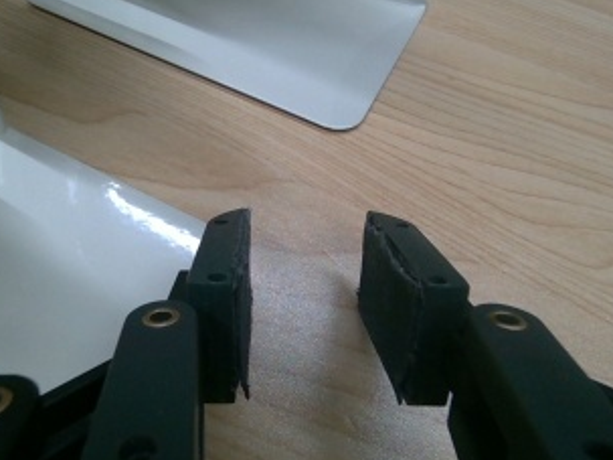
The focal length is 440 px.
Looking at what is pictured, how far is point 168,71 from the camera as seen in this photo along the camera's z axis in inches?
5.81

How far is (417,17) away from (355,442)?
16.2 centimetres

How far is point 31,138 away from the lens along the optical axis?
0.411ft

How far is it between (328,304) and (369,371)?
0.061 feet

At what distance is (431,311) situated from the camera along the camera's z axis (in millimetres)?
74

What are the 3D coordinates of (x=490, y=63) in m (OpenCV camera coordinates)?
(0.069, -0.063, 0.173)

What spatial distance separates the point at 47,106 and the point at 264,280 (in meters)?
0.090

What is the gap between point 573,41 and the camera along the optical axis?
18.9cm

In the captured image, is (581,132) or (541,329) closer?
(541,329)

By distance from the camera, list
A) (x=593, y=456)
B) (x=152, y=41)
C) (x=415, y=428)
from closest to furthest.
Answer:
(x=593, y=456)
(x=415, y=428)
(x=152, y=41)

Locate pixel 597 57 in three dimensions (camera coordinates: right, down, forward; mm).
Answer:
(115, -68, 184)

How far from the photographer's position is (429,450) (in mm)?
98

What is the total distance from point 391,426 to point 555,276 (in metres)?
0.065

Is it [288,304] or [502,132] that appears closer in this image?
[288,304]

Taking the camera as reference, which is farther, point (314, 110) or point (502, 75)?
point (502, 75)

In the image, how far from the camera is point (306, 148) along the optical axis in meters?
0.138

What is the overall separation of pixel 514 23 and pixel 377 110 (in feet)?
0.284

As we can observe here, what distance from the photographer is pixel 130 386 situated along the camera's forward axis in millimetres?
53

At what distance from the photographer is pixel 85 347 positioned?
9.7 centimetres

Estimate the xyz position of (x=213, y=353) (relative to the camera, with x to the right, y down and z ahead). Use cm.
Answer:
(-1.6, 2.1, 7.2)

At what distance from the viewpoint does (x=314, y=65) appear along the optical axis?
157mm

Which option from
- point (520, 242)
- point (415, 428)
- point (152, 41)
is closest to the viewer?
point (415, 428)

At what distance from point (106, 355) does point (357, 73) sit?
122mm
